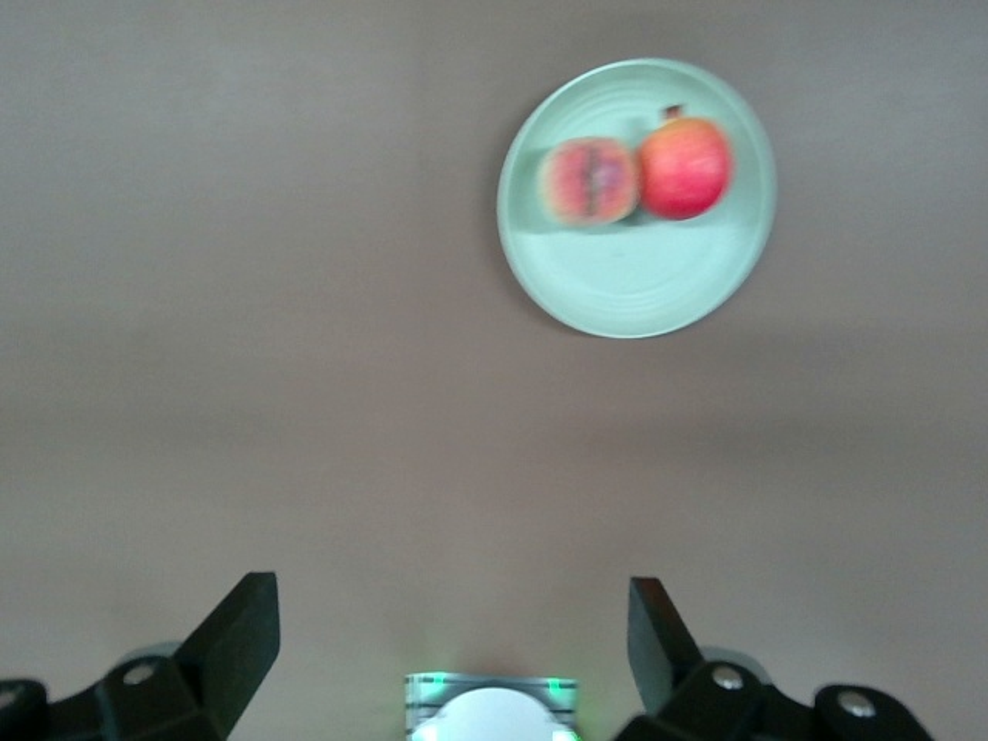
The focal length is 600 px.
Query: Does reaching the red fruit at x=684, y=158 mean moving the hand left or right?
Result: I'm going with right.
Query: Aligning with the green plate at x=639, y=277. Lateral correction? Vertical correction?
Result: Move 0.141 meters to the right and 0.102 meters up.
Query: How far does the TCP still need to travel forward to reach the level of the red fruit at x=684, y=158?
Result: Estimated 0.312 meters.
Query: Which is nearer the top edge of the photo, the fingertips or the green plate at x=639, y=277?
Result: The green plate at x=639, y=277 is nearer the top of the photo than the fingertips.
